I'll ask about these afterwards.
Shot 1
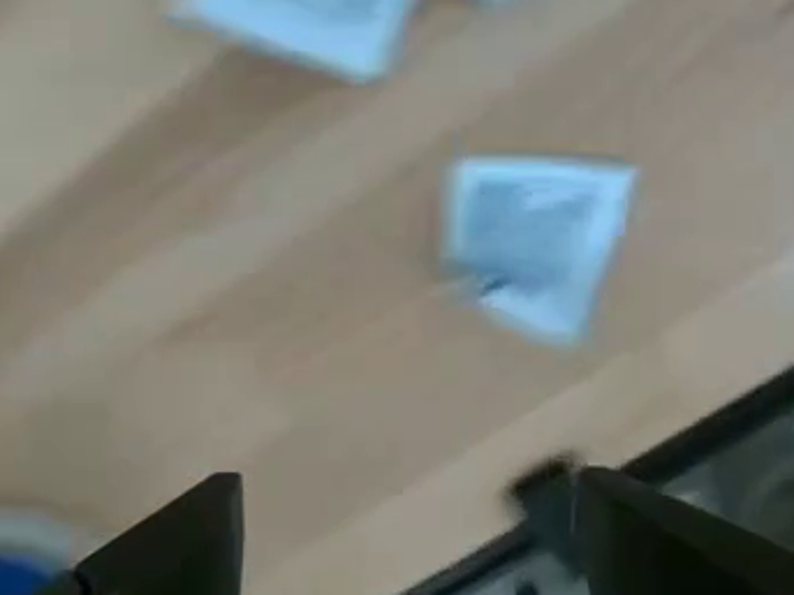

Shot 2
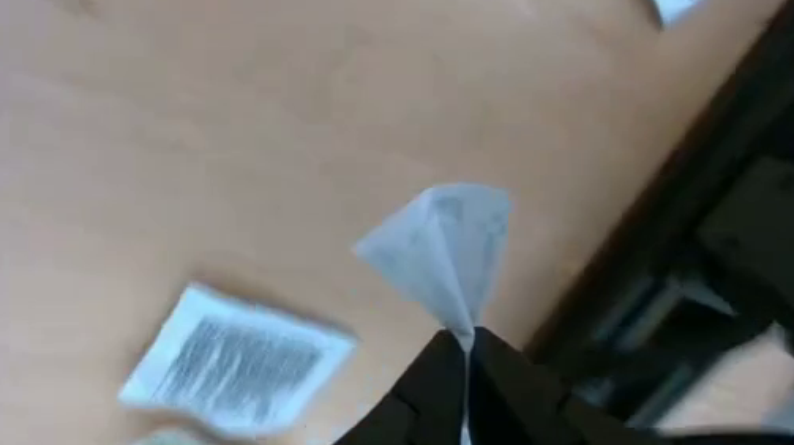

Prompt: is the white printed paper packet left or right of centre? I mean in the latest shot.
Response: left

